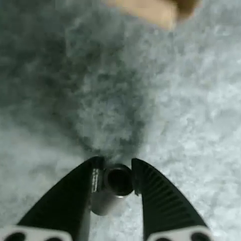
pixel (228, 65) or pixel (238, 224) nearer camera - pixel (228, 65)
pixel (203, 63) distance from pixel (228, 65) - 1.2 cm
farther target (pixel (125, 149), pixel (236, 80)) - pixel (125, 149)
range to pixel (203, 63) - 11.0 cm
